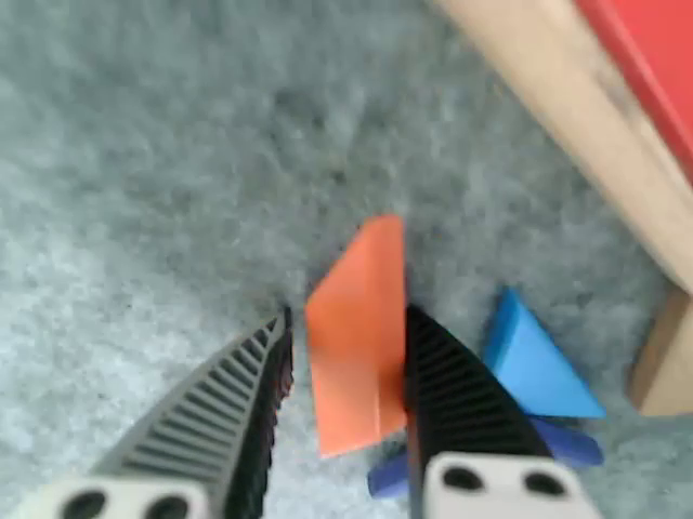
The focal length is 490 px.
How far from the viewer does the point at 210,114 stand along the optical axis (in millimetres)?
96

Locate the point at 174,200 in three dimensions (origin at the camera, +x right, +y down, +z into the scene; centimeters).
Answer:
(-3.4, -1.1, 10.4)

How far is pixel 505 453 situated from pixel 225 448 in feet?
0.152

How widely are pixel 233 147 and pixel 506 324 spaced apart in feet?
0.239

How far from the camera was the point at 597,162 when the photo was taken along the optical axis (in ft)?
0.308

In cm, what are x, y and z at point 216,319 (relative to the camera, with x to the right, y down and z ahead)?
(-2.8, 1.5, 11.7)

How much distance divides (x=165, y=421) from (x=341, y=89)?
0.069 metres

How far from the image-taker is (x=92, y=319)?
11.6 cm

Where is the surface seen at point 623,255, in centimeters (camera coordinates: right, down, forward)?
(6.7, 0.0, 11.4)

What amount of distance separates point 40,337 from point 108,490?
0.205 feet

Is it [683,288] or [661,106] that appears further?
[683,288]

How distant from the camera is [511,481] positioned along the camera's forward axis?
7.2 centimetres

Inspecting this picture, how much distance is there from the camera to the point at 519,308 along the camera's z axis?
111 millimetres

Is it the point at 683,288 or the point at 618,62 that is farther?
the point at 683,288

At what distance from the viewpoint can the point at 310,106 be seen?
0.096 metres

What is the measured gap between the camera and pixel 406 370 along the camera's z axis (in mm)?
104

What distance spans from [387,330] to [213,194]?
0.152ft

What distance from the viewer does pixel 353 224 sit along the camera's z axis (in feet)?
0.353

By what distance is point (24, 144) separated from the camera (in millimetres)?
98

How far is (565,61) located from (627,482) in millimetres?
136

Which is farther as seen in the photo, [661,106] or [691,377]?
[691,377]
